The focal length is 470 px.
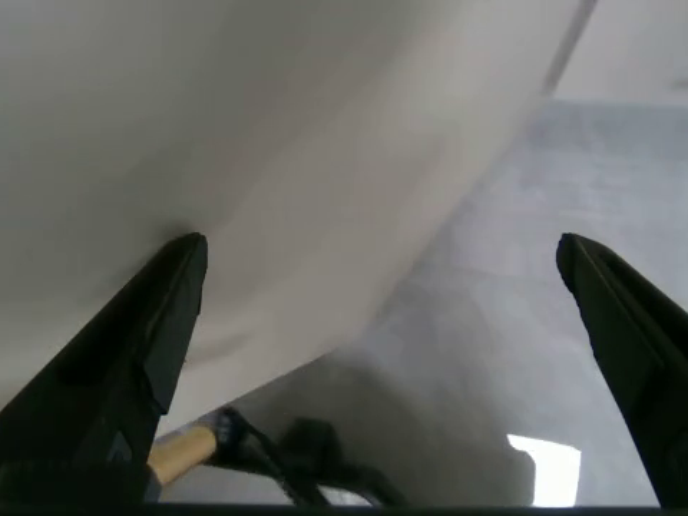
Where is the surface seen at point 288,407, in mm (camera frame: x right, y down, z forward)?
(-86, 235, 733)

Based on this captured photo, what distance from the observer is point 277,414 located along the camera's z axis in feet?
2.424

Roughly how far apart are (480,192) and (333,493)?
0.466 metres

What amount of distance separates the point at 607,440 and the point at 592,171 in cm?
37.6

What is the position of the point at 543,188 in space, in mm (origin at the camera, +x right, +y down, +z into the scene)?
(296, -103, 687)

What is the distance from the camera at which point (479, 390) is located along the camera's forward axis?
66.7 cm

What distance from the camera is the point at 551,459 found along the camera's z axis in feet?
2.073

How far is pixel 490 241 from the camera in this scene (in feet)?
2.282

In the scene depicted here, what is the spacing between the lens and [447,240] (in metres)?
0.711

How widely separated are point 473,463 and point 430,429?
73 millimetres

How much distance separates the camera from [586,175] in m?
0.676

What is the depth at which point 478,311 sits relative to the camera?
0.685 metres

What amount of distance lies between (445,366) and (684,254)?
368 millimetres

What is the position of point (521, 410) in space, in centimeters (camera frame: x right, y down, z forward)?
(24.8, 21.4, 64.9)

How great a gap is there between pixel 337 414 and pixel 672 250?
0.538 meters

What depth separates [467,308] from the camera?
0.689 metres

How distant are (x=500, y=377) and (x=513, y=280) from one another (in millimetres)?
142

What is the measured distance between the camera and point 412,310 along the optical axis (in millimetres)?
706
